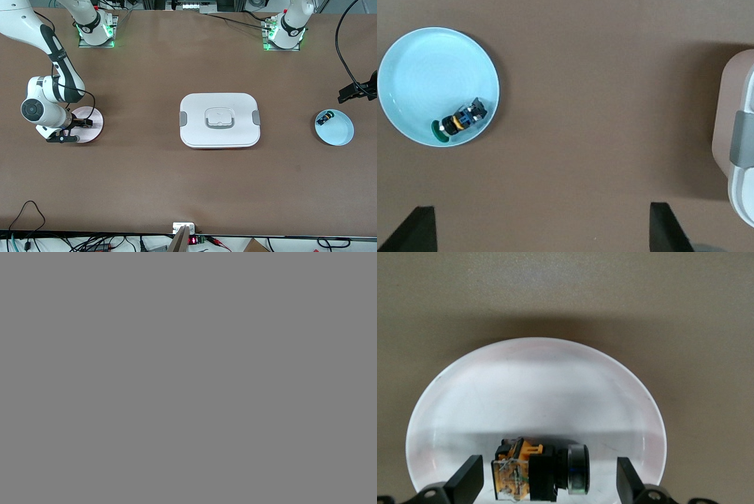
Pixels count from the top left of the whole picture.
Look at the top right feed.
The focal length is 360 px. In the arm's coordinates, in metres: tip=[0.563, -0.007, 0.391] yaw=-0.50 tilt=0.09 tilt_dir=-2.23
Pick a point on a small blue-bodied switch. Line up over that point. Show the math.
Small blue-bodied switch: at (463, 117)
Going straight down, the gripper lands at: (564, 68)
Error right in the image ~ -0.148 m
Error up in the image ~ -0.063 m
Image right, in the arm's axes = (cos(yaw), sin(yaw)) = (cos(-0.50), sin(-0.50)) = (0.878, -0.479)
Image up, in the arm's axes = (-sin(yaw), cos(yaw)) = (0.479, 0.878)
Move = error right * image right + error up * image up = -0.148 * (0.878, -0.479) + (-0.063) * (0.479, 0.878) = (-0.160, 0.016) m
Goal = tip + move = (0.563, -0.007) + (-0.160, 0.016) = (0.403, 0.009) m
Length of the move = sqrt((-0.160)**2 + 0.016**2) = 0.161 m
Lined up before moving (within 0.02 m)? 0.161 >= 0.02, so no
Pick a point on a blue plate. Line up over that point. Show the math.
Blue plate: at (426, 80)
Going straight down, the gripper lands at: (564, 68)
Error right in the image ~ -0.213 m
Error up in the image ~ -0.014 m
Image right, in the arm's axes = (cos(yaw), sin(yaw)) = (cos(-0.50), sin(-0.50)) = (0.878, -0.479)
Image up, in the arm's axes = (-sin(yaw), cos(yaw)) = (0.479, 0.878)
Move = error right * image right + error up * image up = -0.213 * (0.878, -0.479) + (-0.014) * (0.479, 0.878) = (-0.194, 0.090) m
Goal = tip + move = (0.563, -0.007) + (-0.194, 0.090) = (0.369, 0.083) m
Length of the move = sqrt((-0.194)**2 + 0.090**2) = 0.214 m
Lined up before moving (within 0.02 m)? 0.214 >= 0.02, so no
